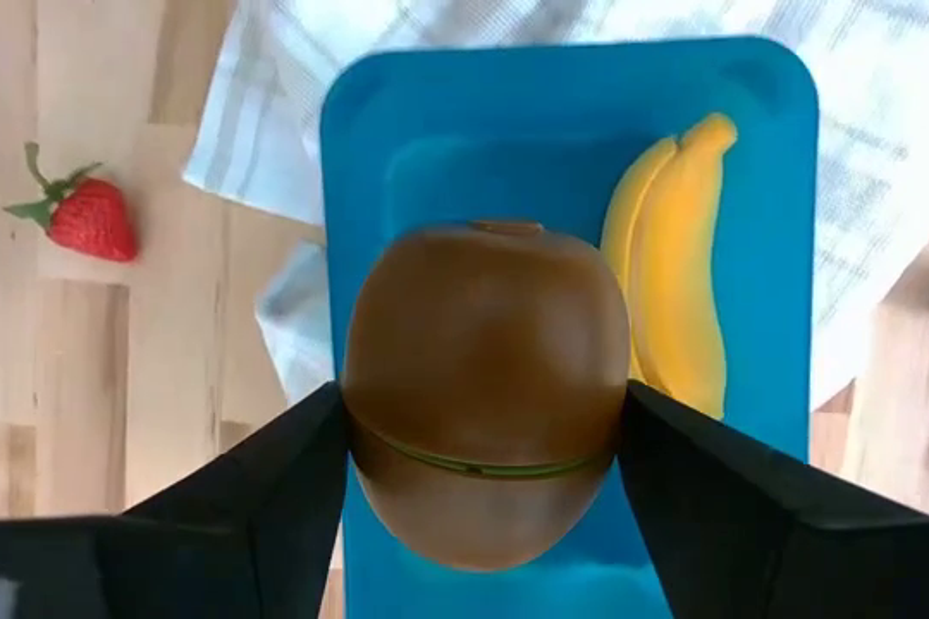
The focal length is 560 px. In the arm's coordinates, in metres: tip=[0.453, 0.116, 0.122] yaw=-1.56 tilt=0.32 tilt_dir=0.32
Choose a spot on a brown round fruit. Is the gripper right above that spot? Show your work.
Brown round fruit: at (487, 387)
Spot straight below the gripper: (489, 406)
Gap right in the picture ≈ 0.000 m
Gap up in the picture ≈ 0.009 m
Picture right, in the arm's axes = (cos(yaw), sin(yaw)) = (cos(-1.56), sin(-1.56)) = (0.011, -1.000)
Picture up, in the arm's axes = (-sin(yaw), cos(yaw)) = (1.000, 0.011)
Move = gap right × picture right + gap up × picture up = 0.000 × (0.011, -1.000) + 0.009 × (1.000, 0.011) = (0.009, 0.000) m
New position = tip + move = (0.453, 0.116) + (0.009, 0.000) = (0.462, 0.116) m
Distance to move = √(0.009² + 0.000²) = 0.009 m
Lined up (within 0.02 m)? 0.009 < 0.02, so yes
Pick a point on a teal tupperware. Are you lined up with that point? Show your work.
Teal tupperware: at (565, 104)
Spot straight below the gripper: (489, 406)
Gap right in the picture ≈ 0.023 m
Gap up in the picture ≈ 0.081 m
Picture right, in the arm's axes = (cos(yaw), sin(yaw)) = (cos(-1.56), sin(-1.56)) = (0.011, -1.000)
Picture up, in the arm's axes = (-sin(yaw), cos(yaw)) = (1.000, 0.011)
Move = gap right × picture right + gap up × picture up = 0.023 × (0.011, -1.000) + 0.081 × (1.000, 0.011) = (0.081, -0.022) m
New position = tip + move = (0.453, 0.116) + (0.081, -0.022) = (0.534, 0.094) m
Distance to move = √(0.081² + (-0.022)²) = 0.084 m
Lined up (within 0.02 m)? 0.084 ≥ 0.02, so no
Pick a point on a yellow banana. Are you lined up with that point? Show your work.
Yellow banana: at (670, 258)
Spot straight below the gripper: (489, 406)
Gap right in the picture ≈ 0.055 m
Gap up in the picture ≈ 0.031 m
Picture right, in the arm's axes = (cos(yaw), sin(yaw)) = (cos(-1.56), sin(-1.56)) = (0.011, -1.000)
Picture up, in the arm's axes = (-sin(yaw), cos(yaw)) = (1.000, 0.011)
Move = gap right × picture right + gap up × picture up = 0.055 × (0.011, -1.000) + 0.031 × (1.000, 0.011) = (0.032, -0.055) m
New position = tip + move = (0.453, 0.116) + (0.032, -0.055) = (0.485, 0.061) m
Distance to move = √(0.032² + (-0.055)²) = 0.064 m
Lined up (within 0.02 m)? 0.064 ≥ 0.02, so no
